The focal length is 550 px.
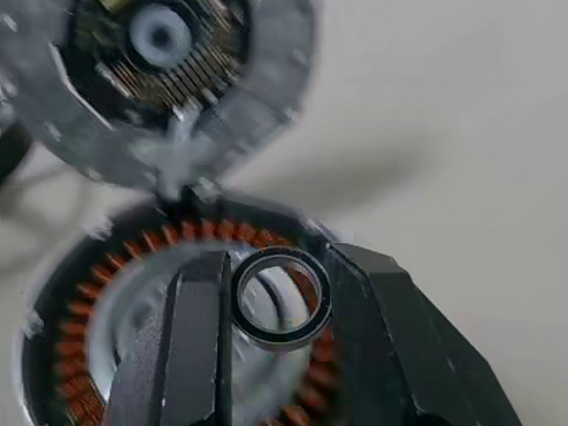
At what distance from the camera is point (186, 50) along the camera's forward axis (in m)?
0.15

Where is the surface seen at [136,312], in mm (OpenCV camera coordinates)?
(-41, 27, 146)

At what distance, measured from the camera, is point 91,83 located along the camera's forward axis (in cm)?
15.0

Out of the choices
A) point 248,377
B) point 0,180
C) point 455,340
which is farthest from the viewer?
point 0,180

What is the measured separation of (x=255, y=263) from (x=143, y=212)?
0.07 meters

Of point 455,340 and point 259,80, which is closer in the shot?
point 455,340

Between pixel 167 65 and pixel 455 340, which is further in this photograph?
pixel 167 65

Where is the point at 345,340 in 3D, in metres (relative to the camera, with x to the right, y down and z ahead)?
(0.010, 0.020, 0.089)

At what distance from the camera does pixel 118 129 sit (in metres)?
0.16

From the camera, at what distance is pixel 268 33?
159 mm

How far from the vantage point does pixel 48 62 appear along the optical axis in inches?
5.57

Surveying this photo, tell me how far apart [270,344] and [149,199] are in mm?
82

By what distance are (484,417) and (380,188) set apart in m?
0.15

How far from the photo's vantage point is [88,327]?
0.14 m

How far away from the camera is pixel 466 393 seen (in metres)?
0.07

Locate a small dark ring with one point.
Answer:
(241, 300)

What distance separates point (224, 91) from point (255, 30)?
20mm

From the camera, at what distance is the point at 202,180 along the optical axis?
0.547 feet
